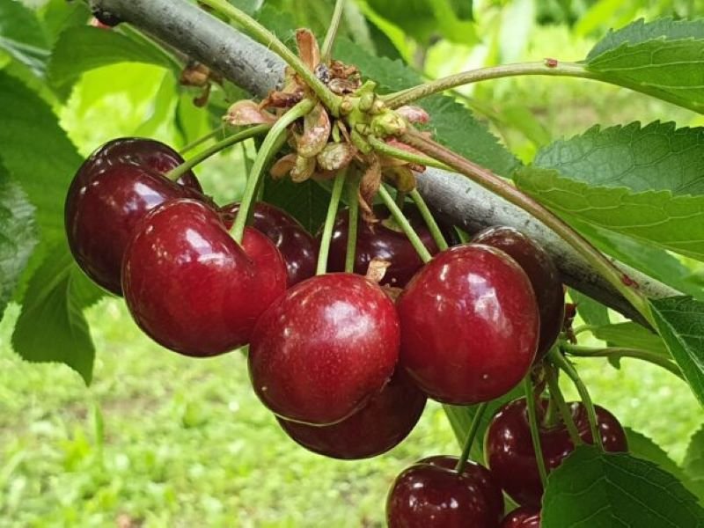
For a two-finger grasp, how wide is the dark red cherry at (198, 280)? Tell me briefly.
Answer: The dark red cherry at (198, 280): about 2.2 cm.
